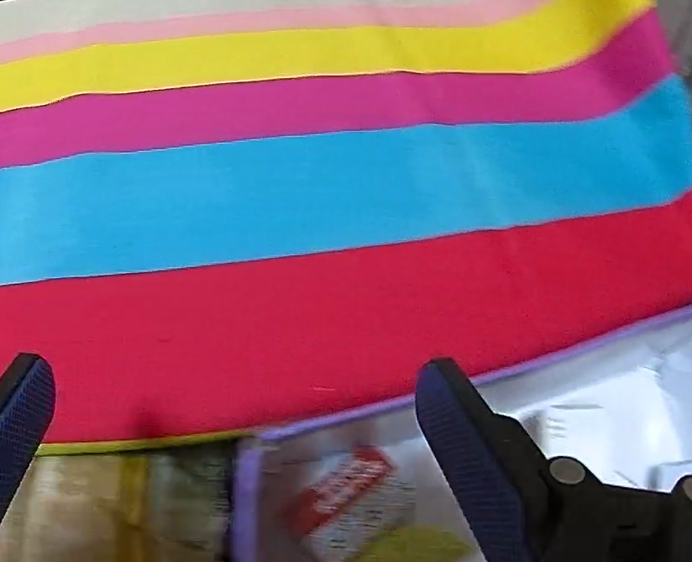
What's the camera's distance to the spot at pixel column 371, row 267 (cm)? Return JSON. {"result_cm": 21.0}
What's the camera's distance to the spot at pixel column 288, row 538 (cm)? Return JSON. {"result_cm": 22.5}
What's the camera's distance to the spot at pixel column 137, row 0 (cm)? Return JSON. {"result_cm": 27.6}
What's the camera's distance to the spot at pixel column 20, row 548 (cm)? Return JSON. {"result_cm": 12.0}
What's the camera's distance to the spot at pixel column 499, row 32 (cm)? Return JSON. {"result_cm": 30.6}
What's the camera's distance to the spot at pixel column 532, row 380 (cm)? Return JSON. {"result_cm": 21.0}
